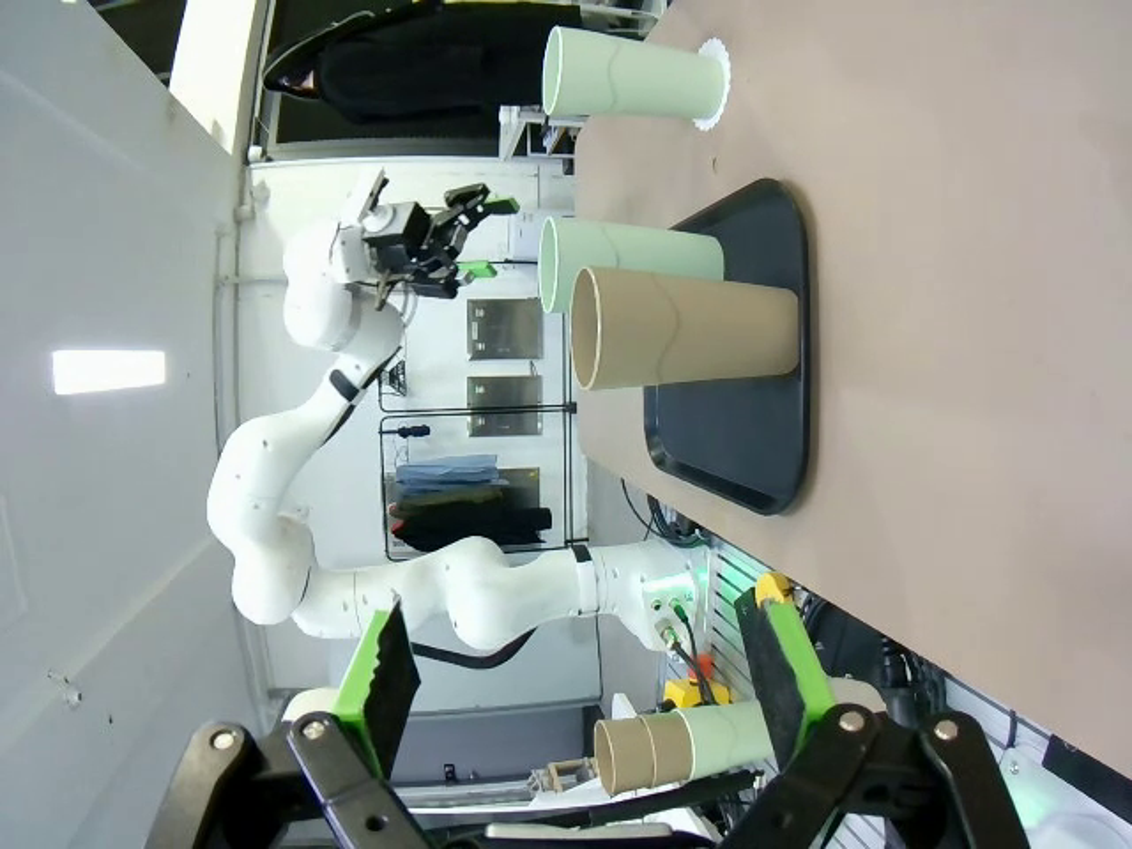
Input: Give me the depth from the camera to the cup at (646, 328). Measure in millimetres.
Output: 402
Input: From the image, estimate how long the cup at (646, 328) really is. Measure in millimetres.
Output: 166
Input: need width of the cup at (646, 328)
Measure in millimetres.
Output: 71
